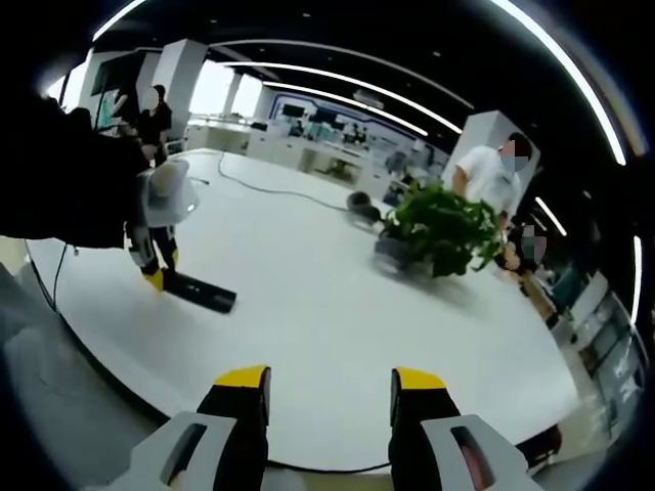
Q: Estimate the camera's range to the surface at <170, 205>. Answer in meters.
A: Somewhere near 0.174 m.
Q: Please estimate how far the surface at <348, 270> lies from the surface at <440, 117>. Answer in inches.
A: Roughly 182.1 in in a straight line.
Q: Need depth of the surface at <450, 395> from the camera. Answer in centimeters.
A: Depth: 28.2 cm.
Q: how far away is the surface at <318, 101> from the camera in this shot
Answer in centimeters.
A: It's roughly 408.2 cm from the lens.
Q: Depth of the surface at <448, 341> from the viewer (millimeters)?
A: Roughly 397 mm from the viewpoint.
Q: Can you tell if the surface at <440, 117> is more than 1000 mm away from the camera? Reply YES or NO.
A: YES
